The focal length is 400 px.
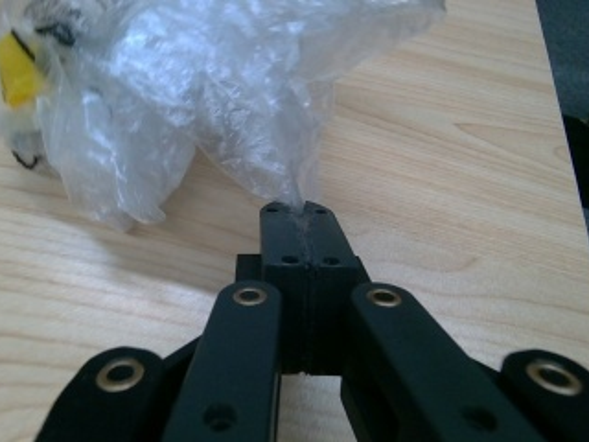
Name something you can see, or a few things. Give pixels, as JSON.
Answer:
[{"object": "wrapper", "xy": [221, 83]}]

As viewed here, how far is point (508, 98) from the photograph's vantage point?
182mm

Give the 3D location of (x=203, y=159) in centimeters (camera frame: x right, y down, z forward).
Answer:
(-3.2, -2.2, 13.8)

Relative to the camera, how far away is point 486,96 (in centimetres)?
18.1

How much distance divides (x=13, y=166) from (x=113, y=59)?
0.07 meters

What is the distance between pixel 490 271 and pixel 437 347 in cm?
8.3

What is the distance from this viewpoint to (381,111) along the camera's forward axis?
0.17 meters

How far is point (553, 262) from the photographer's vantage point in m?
0.14

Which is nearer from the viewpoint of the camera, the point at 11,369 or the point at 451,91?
the point at 11,369

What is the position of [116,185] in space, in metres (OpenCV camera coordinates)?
(-0.040, -0.008, 0.086)

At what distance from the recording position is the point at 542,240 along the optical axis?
145mm

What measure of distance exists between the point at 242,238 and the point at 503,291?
0.275ft

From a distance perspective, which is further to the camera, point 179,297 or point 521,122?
point 521,122

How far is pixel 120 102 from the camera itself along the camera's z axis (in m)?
0.08

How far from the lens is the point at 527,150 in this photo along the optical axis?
0.548 ft

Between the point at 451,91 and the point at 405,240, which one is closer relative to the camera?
the point at 405,240

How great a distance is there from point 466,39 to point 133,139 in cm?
18.1

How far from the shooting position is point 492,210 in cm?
14.8
